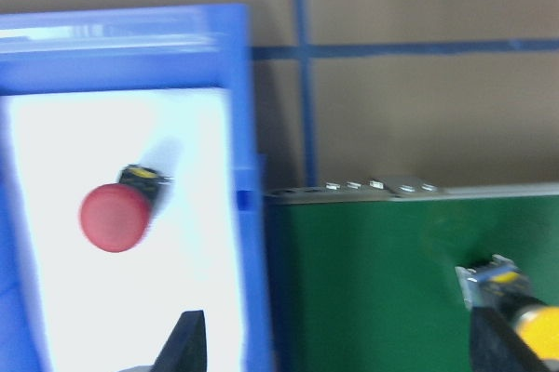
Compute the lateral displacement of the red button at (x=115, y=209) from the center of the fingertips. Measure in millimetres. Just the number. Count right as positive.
-113
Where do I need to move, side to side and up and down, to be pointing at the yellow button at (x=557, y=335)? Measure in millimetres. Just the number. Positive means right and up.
(+126, -43)
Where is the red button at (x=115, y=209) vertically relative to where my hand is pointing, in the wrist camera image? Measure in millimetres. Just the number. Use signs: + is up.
+25
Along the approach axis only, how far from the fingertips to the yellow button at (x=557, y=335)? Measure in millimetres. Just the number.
69
